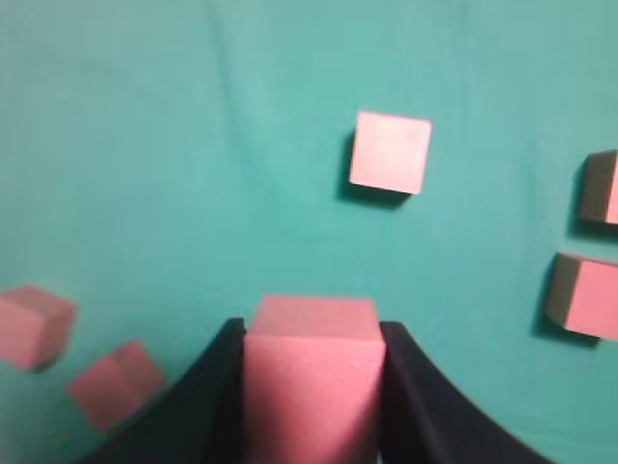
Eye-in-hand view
Q: I need the actual distance from the spot at pixel (223,131) to the spot at pixel (320,249), not the on-screen one.
A: Best guess: 81 mm.
Q: I want to know how far the spot at pixel (374,97) is from the spot at pixel (350,438).
A: Estimated: 181 mm.
Q: What distance separates the spot at pixel (104,59) from the camera?
A: The camera is 267 mm from the spot at pixel (104,59).
Q: If I drew a straight line from the spot at pixel (568,312) to the spot at pixel (104,59), how long would it be?
A: 265 mm
Q: Find the depth of the spot at pixel (587,386).
A: Its depth is about 248 mm.
Q: camera to the spot at pixel (320,249) distance pls
A: It's 260 mm away.
